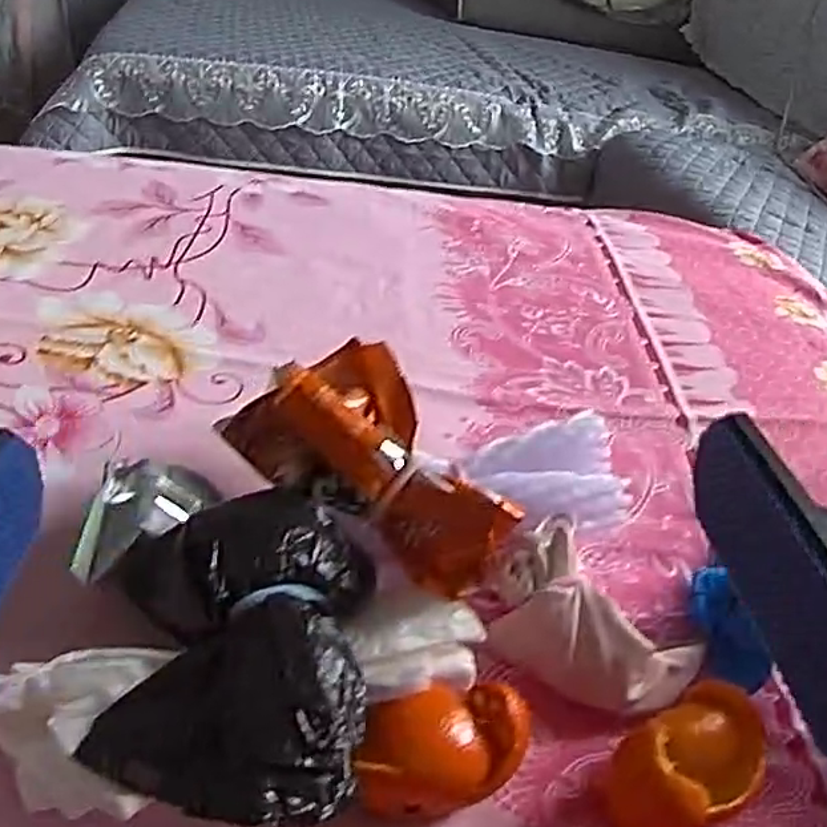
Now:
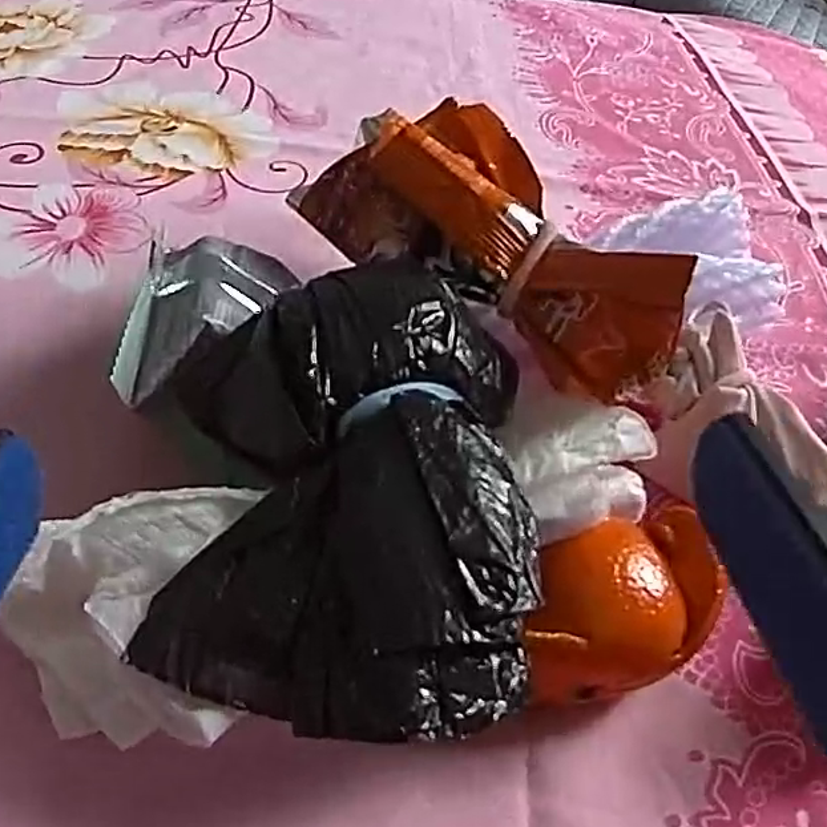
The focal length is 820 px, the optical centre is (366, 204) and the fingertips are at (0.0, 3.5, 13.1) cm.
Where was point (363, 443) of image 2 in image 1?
[242, 627]
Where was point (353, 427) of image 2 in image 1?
[238, 615]
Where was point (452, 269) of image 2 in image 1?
[336, 490]
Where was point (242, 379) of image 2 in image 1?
[166, 573]
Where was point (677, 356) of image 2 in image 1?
[517, 560]
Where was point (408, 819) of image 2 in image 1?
out of view
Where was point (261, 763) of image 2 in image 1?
out of view
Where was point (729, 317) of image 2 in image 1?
[569, 527]
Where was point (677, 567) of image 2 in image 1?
[486, 724]
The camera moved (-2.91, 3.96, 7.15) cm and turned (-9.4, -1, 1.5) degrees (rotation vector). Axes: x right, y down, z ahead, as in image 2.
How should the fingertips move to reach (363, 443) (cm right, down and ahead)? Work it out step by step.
Match in image 1: (242, 627)
Lens distortion: too large to triangulate
Depth ≈ 16.6 cm
Right of the camera ≈ -0.1 cm
Down from the camera ≈ 5.0 cm
Offset = (right, down, depth) − fingertips = (-0.1, 5.0, 16.6) − (0.0, 3.5, 13.1) = (-0.1, 1.5, 3.5) cm
Would closing now pinch that exact spot? no
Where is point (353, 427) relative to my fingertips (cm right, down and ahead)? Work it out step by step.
Match in image 1: (238, 615)
Lens distortion: too large to triangulate
Depth ≈ 17.1 cm
Right of the camera ≈ -0.3 cm
Down from the camera ≈ 4.8 cm
Offset = (right, down, depth) − fingertips = (-0.3, 4.8, 17.1) − (0.0, 3.5, 13.1) = (-0.3, 1.3, 4.0) cm
Would closing now pinch that exact spot? no
